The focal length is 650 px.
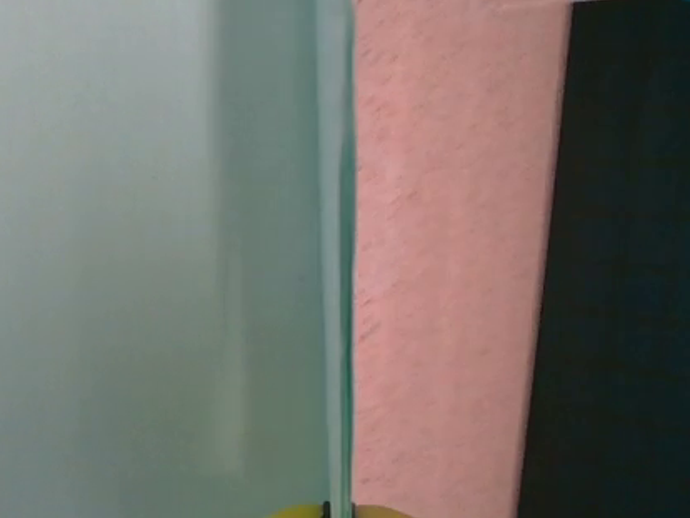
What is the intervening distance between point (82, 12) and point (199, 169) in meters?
0.05

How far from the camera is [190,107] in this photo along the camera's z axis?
0.611ft

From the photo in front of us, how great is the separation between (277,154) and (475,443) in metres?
0.27

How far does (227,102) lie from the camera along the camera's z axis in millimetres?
199

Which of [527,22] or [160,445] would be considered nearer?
[160,445]

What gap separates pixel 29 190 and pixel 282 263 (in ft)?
0.32

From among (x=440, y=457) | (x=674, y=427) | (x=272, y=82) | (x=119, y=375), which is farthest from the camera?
(x=674, y=427)

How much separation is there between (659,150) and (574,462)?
0.24 meters

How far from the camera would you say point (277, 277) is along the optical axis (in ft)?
0.74

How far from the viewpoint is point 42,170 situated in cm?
14.9

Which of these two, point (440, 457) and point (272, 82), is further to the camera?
point (440, 457)

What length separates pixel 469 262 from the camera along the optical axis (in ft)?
1.23

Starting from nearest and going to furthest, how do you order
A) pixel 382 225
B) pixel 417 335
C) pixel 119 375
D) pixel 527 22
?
1. pixel 119 375
2. pixel 382 225
3. pixel 417 335
4. pixel 527 22

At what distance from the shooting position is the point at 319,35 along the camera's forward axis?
0.24m

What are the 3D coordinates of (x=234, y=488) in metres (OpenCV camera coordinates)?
(-0.038, 0.078, 0.216)

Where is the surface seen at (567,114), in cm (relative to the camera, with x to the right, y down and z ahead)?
(16.7, -10.8, 49.8)

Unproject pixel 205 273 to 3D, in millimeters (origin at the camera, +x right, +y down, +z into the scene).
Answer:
(-42, 5, 197)

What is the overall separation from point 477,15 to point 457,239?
118 mm

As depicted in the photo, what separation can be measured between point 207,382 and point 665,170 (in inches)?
15.32

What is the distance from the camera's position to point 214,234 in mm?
199

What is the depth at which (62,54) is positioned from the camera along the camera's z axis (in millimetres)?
151

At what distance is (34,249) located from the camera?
0.488ft

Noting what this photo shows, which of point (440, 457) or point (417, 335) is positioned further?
point (440, 457)
